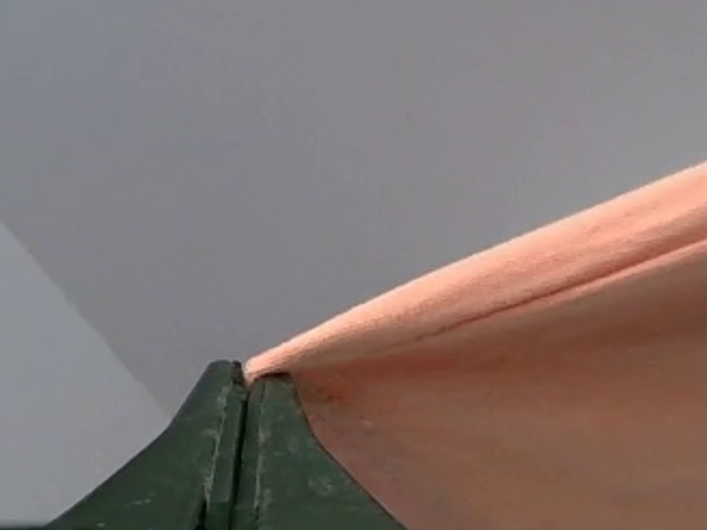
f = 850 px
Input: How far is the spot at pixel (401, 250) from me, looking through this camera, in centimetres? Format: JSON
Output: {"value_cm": 75.0}
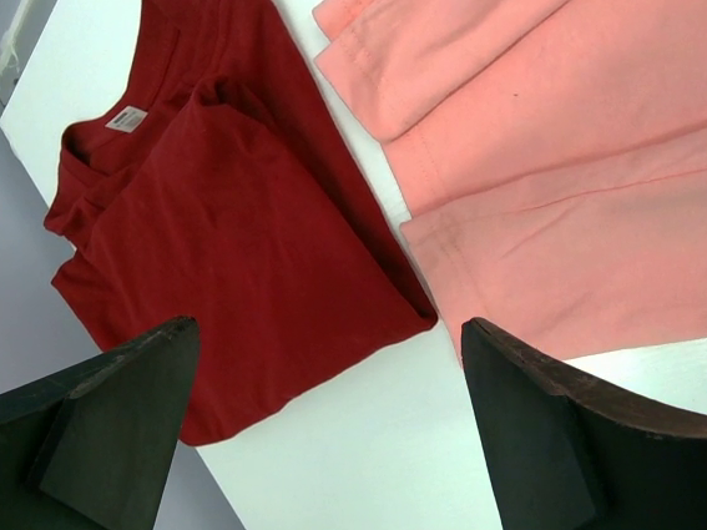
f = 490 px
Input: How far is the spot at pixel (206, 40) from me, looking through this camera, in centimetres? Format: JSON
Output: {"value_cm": 29.2}
